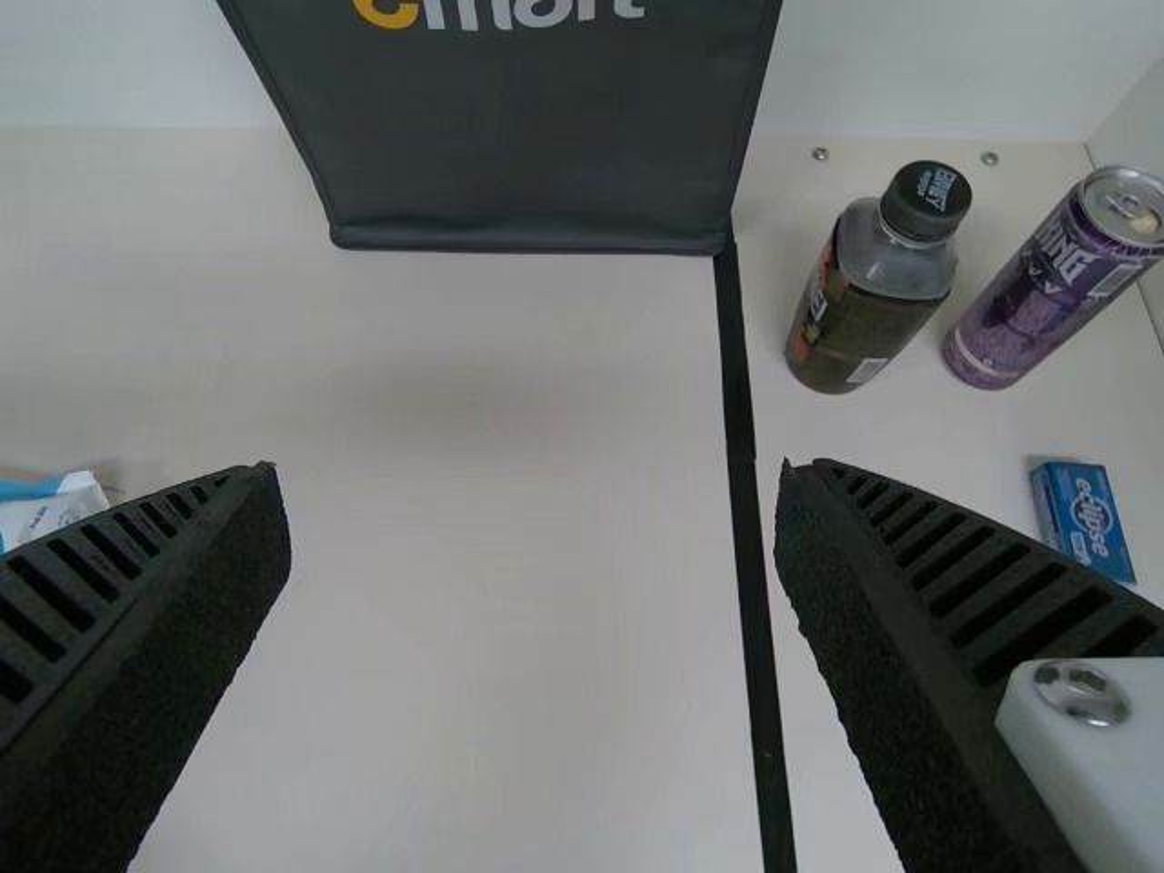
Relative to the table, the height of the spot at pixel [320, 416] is 0.0 cm.
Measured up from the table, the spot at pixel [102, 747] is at 36.0 cm.
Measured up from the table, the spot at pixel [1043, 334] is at 7.3 cm.
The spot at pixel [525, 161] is 8.8 cm above the table.
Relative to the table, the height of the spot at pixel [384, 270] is 0.0 cm.
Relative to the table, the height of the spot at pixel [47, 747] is 36.7 cm.
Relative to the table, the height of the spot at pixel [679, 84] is 14.5 cm.
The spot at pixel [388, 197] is 5.4 cm above the table.
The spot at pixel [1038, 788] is 37.0 cm above the table.
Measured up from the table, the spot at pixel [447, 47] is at 17.0 cm.
